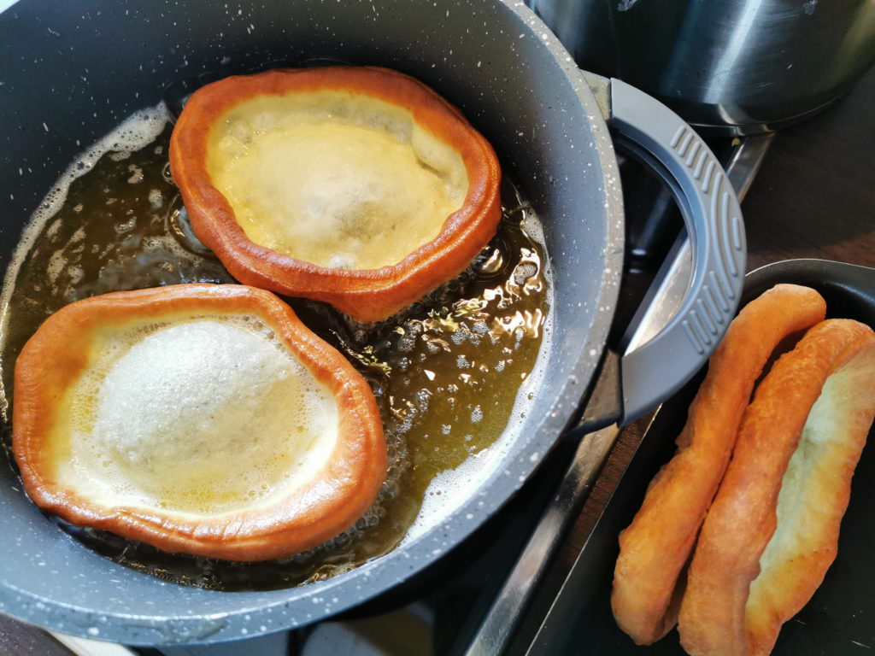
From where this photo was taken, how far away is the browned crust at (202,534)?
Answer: 33.7 cm
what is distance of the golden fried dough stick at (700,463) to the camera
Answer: 34.2 cm
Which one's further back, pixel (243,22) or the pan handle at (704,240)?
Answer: pixel (243,22)
